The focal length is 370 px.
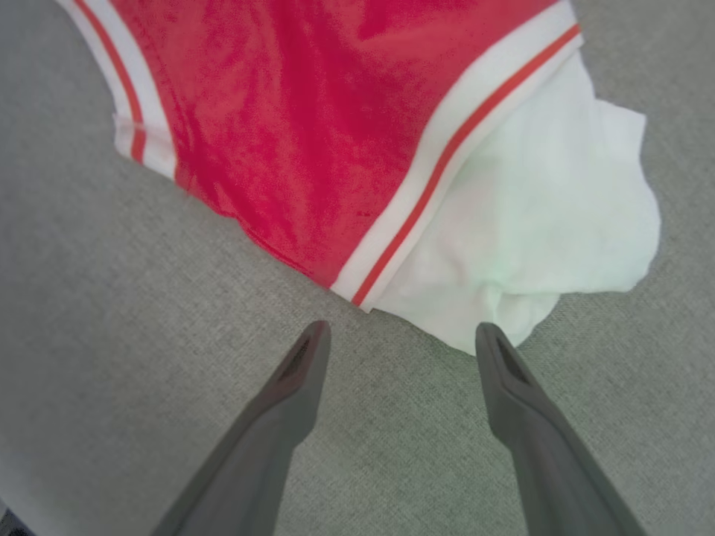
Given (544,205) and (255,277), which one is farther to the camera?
(255,277)

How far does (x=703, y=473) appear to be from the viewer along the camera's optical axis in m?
0.147

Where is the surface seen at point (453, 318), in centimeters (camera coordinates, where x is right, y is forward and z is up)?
(3.5, 13.2, -1.9)

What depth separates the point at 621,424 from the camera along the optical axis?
0.146 metres

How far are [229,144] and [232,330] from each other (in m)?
0.072

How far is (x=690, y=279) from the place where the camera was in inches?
5.93

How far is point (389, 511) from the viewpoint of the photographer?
5.86 inches

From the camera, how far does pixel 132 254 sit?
0.152m

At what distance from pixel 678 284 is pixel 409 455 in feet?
0.464

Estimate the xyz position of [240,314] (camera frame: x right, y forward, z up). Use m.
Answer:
(-0.045, 0.151, -0.018)

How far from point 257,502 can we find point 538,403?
0.183ft

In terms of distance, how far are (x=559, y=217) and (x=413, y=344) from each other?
0.073 meters

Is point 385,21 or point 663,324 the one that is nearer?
point 385,21

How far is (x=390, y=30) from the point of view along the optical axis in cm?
12.0

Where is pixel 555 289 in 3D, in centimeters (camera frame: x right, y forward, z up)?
(6.9, 12.2, -0.8)

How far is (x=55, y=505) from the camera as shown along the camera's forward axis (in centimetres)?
15.4

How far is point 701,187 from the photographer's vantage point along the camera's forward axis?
0.505 ft

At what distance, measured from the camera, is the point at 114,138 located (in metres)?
0.152

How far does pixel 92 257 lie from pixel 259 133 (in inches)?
3.21

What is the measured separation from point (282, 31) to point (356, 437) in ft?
0.523

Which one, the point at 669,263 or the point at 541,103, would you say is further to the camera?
the point at 669,263
